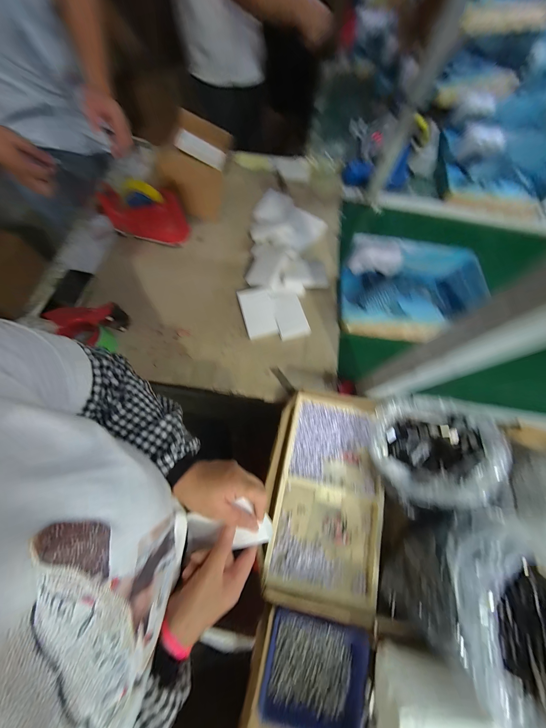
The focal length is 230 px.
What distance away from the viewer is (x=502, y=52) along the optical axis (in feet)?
2.35

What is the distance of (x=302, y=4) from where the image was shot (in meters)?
0.70

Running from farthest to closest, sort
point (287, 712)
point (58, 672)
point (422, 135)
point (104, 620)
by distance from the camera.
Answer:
1. point (422, 135)
2. point (287, 712)
3. point (104, 620)
4. point (58, 672)

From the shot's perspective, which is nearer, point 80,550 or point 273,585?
point 80,550

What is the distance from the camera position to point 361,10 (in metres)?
0.96

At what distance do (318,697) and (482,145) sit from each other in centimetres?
131.5

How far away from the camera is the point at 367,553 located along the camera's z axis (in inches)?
16.59

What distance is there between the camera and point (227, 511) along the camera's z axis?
283mm

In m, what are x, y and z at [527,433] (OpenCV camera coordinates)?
(0.561, 0.153, 0.513)

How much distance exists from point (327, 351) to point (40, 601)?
0.53 meters

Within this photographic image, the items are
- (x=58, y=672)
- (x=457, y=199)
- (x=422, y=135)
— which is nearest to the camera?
(x=58, y=672)

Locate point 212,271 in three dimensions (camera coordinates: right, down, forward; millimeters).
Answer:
(-162, -250, 629)

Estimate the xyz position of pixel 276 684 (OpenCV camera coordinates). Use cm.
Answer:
(0.5, 47.2, 34.4)

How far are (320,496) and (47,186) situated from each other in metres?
0.91

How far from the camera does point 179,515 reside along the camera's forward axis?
0.29m

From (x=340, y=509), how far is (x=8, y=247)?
217.1 centimetres

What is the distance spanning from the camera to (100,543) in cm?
17.2

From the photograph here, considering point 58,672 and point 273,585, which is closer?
point 58,672

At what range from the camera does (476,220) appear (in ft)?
2.39

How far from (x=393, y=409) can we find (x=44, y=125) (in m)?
1.11

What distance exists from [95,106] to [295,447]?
3.295 feet

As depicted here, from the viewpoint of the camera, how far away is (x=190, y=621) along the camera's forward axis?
24.9 cm

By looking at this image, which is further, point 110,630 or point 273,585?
point 273,585
